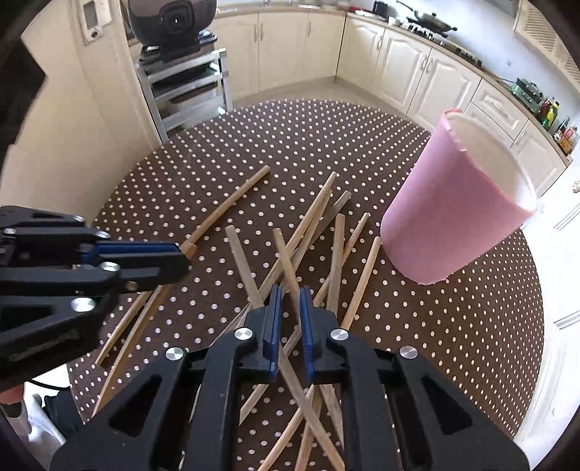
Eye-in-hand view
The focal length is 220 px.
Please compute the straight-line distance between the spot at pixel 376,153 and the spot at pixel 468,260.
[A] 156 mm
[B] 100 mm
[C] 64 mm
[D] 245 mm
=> [A] 156 mm
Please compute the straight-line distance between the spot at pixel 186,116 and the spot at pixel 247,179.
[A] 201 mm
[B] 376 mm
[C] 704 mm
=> [C] 704 mm
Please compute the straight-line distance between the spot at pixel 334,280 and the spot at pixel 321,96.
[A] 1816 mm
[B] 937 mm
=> [A] 1816 mm
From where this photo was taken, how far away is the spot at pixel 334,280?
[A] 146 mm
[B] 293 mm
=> [A] 146 mm
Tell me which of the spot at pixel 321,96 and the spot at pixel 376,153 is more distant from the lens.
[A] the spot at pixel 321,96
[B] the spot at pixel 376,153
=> [A] the spot at pixel 321,96
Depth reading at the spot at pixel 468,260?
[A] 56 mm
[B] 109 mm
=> [B] 109 mm
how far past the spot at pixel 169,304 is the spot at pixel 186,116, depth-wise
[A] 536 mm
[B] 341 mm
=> [A] 536 mm
